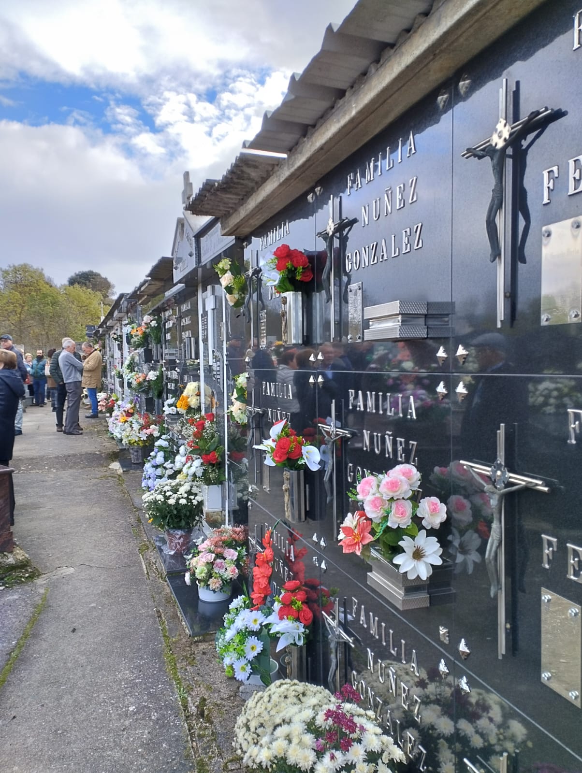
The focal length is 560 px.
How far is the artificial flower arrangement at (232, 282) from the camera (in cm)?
414.5
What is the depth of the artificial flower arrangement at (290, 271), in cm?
288.7
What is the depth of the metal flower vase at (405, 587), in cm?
189.0
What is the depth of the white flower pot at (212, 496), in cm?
493.4
